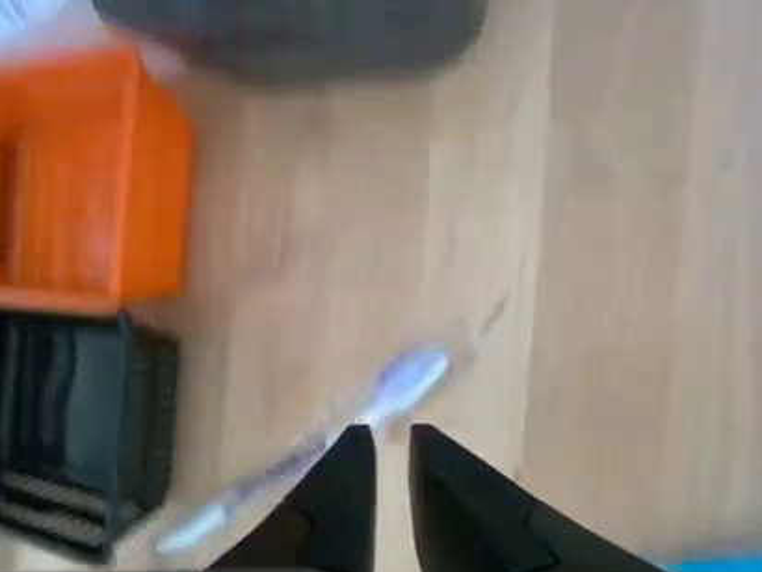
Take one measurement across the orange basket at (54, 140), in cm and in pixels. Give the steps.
True size: about 11.4 cm
Edges: (41, 311), (61, 56)
Apparent size = sqrt((61 - 41)^2 + (311 - 56)^2) = 256 px
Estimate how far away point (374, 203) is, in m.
0.260
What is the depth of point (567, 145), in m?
0.226
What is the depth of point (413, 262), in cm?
25.2
